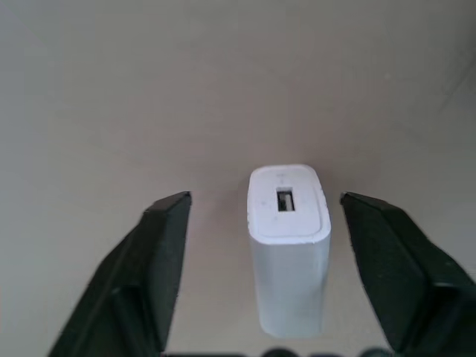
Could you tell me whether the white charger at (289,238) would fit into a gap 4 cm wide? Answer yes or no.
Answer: yes
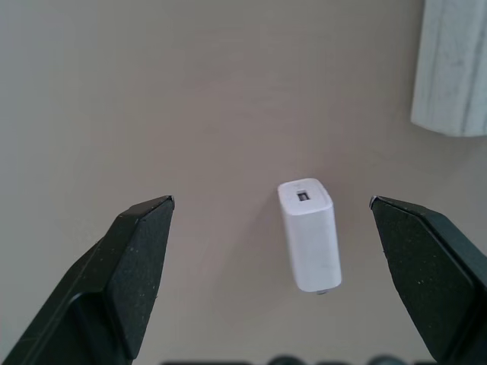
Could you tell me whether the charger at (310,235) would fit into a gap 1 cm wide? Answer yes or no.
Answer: no
